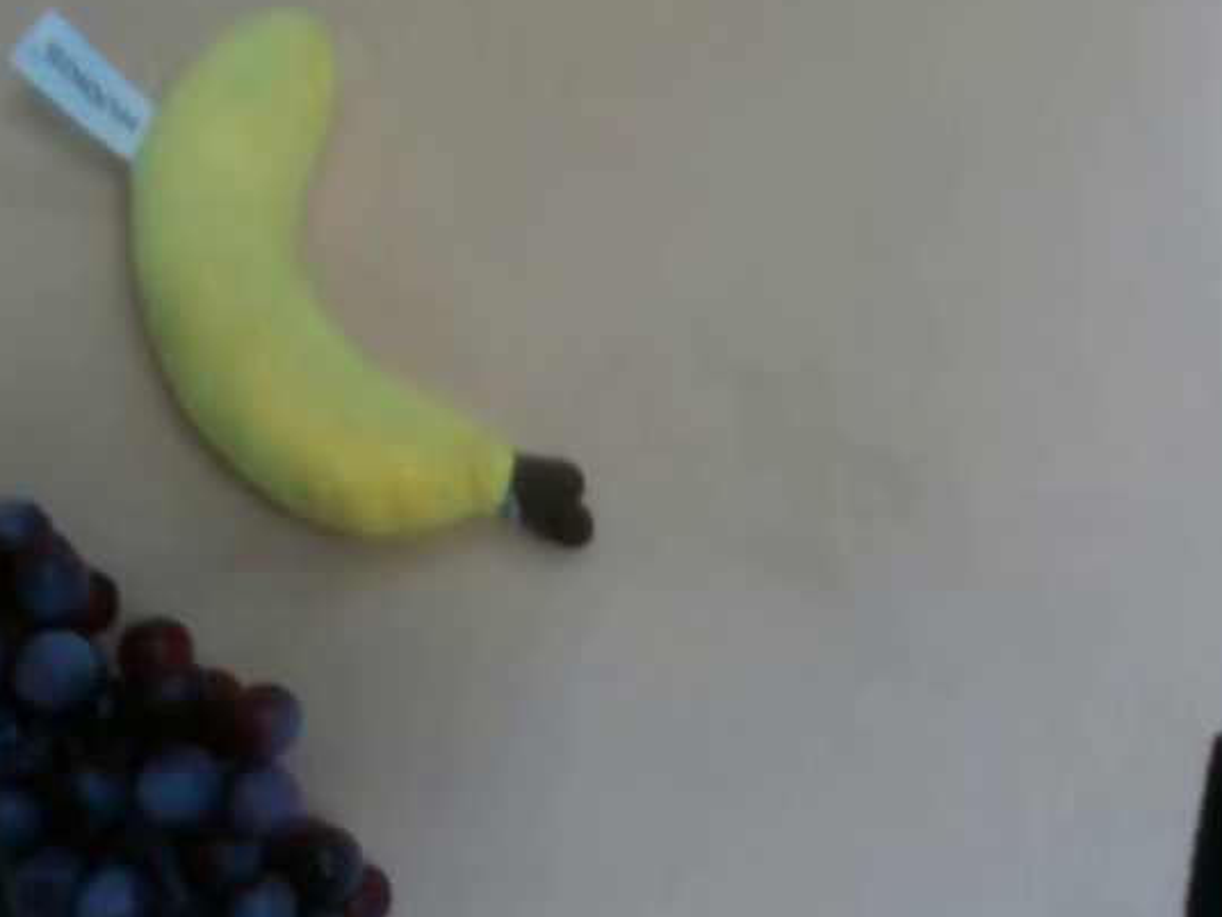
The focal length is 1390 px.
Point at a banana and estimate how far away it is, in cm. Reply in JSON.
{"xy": [340, 443], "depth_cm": 35.9}
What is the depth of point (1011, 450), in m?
0.419
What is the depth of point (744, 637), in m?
0.395
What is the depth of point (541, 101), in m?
0.444
